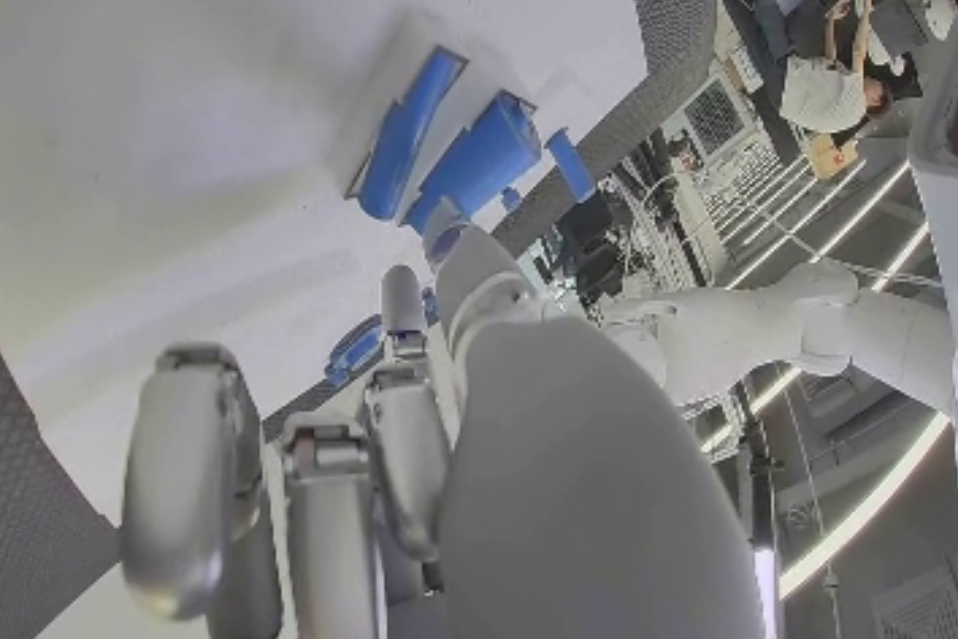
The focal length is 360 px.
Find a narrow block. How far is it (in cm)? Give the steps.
Pixel: (407, 131)
Opposite edges: (368, 214), (444, 50)
Size in pixels = √((444 - 368)² + (214 - 50)²) = 181 px
True size ≈ 5.5 cm
Depth = focal length · true size / size in pixels = 360 · 5.5 / 181 = 10.9 cm
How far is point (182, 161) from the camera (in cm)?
6.9
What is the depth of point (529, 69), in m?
0.151
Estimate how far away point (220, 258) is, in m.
0.110
